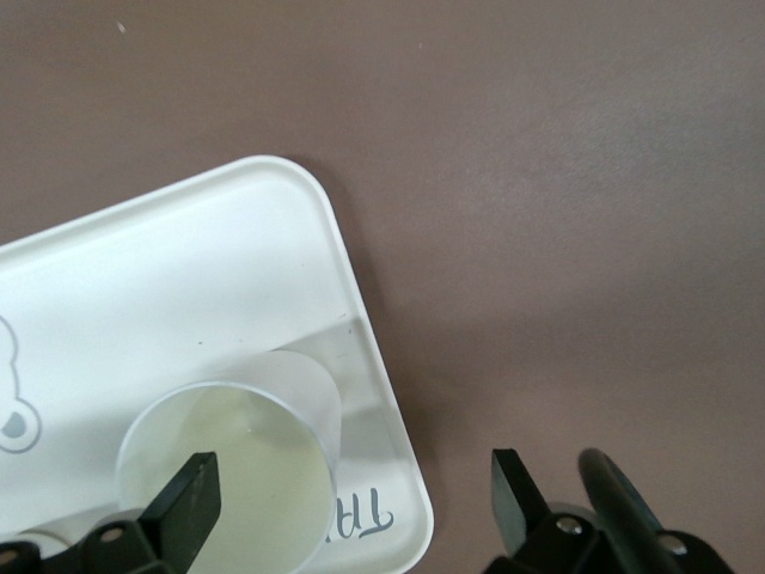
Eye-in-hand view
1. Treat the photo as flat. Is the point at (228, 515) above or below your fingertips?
Below.
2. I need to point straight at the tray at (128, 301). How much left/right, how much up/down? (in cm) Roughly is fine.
12 to the left, then 4 up
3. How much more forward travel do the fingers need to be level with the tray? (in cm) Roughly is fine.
8
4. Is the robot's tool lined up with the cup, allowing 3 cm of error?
No.
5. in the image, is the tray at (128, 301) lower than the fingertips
No.
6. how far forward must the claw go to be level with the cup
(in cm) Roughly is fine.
7
